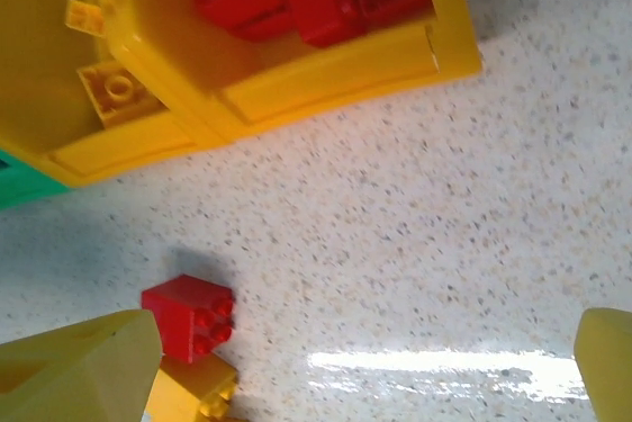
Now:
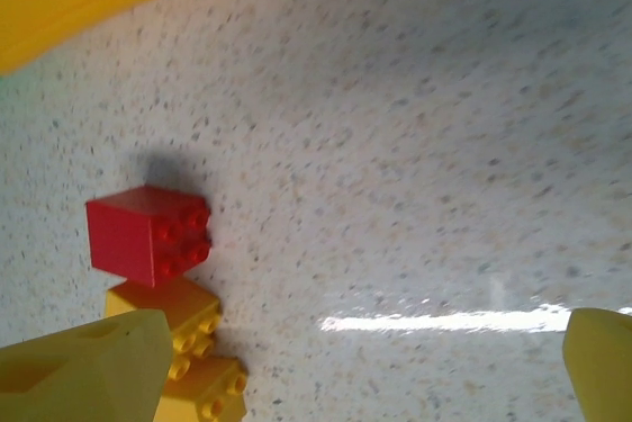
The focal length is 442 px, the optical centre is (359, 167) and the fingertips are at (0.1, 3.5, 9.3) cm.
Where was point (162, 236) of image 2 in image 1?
[196, 319]
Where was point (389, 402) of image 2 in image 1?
out of view
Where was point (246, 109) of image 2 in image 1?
[270, 227]
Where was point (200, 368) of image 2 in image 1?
out of view
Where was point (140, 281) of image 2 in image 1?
[177, 356]
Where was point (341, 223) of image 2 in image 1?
[338, 320]
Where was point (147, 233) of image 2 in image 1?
[185, 314]
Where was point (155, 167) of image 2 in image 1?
[193, 261]
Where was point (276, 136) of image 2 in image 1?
[292, 250]
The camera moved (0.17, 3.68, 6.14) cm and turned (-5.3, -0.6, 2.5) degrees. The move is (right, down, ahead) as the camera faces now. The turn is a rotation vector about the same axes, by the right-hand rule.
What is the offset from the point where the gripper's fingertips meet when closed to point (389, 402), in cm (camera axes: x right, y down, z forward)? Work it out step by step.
Match in image 1: out of view, so can't triangulate
Depth ≈ 18.3 cm
Right of the camera = (x - centre x) × depth / focal length = (389 - 359) × 18.3 / 442 = 1.2 cm
Down from the camera = (y - centre y) × depth / focal length = (402 - 167) × 18.3 / 442 = 9.7 cm
Offset = (right, down, depth) - fingertips = (1.2, 9.7, 18.3) - (0.1, 3.5, 9.3) = (1.1, 6.2, 9.0) cm
Is that point where the fingertips would close? no
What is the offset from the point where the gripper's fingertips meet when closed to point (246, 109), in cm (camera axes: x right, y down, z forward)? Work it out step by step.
Match in image 1: (270, 227)
Lens distortion: small
With the camera's turn undone = (270, 227) rotated by (5.3, 0.6, -2.5) degrees = (277, 189)
Shift in y = 189 - 109 = 80 px
Pixels from centre = 189 - 167 = 22 px
Depth = (focal length × move down - pixels from centre × move ahead) / shift = (442 × 3.68 - 22 × 6.14) / 80 = (1626.56 - 135.08) / 80 = 1491.48 / 80 = 18.6 cm
Right of the camera = (x - centre x) × depth / focal length = (246 - 359) × 18.6 / 442 = -4.8 cm
Down from the camera = (y - centre y) × depth / focal length = (109 - 167) × 18.6 / 442 = -2.4 cm
Offset = (right, down, depth) - fingertips = (-4.8, -2.4, 18.6) - (0.1, 3.5, 9.3) = (-4.9, -5.9, 9.3) cm
Is that point where the fingertips would close? no
